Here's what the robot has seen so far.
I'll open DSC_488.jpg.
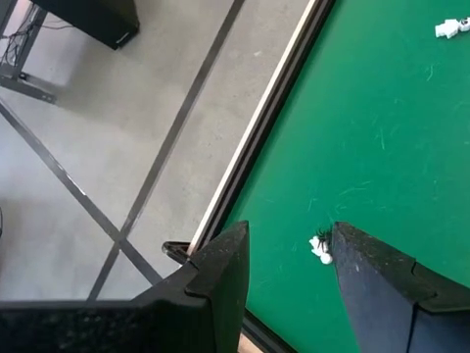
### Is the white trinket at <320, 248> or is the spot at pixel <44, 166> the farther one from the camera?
the spot at pixel <44, 166>

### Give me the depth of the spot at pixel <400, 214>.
338 mm

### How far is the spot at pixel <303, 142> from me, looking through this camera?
422 mm

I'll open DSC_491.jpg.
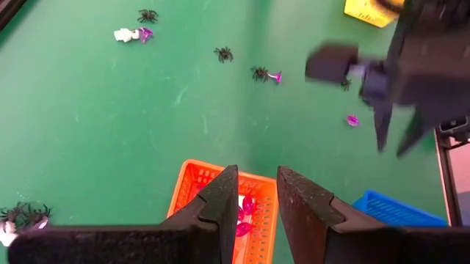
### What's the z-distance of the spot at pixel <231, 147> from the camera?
340 mm

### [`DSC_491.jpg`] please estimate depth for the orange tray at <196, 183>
305 mm

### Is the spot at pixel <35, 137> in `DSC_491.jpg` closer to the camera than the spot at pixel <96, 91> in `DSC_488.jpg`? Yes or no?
yes

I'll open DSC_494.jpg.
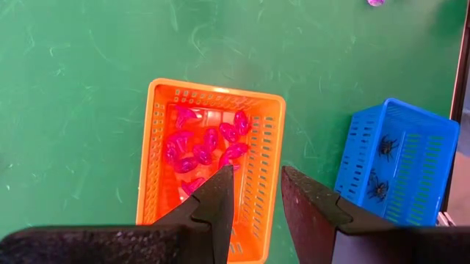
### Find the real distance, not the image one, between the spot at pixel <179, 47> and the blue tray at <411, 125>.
289 mm

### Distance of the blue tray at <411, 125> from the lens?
291 mm

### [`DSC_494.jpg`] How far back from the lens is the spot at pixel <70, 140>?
214 mm

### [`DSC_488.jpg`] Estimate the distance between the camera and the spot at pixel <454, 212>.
309 mm

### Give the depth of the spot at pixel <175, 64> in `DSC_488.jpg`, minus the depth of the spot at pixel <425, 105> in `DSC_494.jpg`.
1561 mm

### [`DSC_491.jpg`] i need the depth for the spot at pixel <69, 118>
313 mm

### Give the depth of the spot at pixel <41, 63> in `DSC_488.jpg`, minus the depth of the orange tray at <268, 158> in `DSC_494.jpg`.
2612 mm

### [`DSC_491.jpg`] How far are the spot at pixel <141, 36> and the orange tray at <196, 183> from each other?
253 mm

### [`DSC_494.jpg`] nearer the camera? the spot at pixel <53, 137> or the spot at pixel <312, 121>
the spot at pixel <53, 137>

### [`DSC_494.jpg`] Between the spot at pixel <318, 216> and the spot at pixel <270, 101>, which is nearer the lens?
the spot at pixel <318, 216>

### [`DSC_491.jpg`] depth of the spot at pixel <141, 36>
378 mm

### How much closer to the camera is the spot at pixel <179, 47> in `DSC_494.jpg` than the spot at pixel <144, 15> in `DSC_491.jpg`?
163 mm

